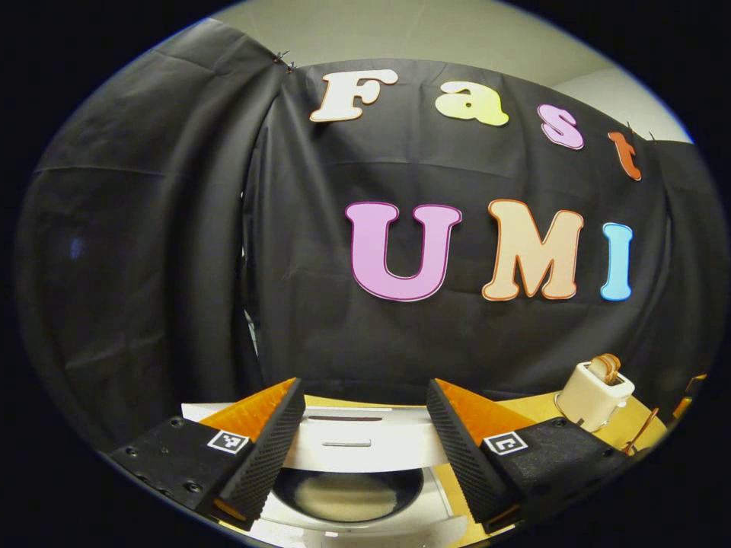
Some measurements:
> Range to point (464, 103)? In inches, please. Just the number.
20.8
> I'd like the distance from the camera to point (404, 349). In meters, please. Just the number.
0.646
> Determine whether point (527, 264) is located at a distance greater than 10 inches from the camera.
Yes
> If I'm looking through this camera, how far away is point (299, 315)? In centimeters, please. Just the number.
65.0
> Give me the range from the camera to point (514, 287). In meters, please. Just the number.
0.561
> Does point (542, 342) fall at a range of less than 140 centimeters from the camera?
Yes
